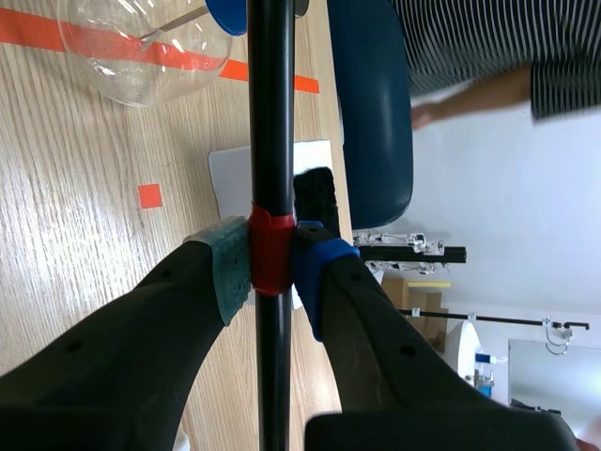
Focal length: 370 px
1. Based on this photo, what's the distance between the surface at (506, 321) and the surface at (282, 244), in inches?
94.3 in.
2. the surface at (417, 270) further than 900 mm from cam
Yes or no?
Yes.
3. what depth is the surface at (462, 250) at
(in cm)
175.0 cm.
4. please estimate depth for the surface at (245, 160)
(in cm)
33.8 cm.
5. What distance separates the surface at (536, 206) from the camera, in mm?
1674 mm.
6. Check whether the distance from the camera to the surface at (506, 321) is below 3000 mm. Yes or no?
Yes.
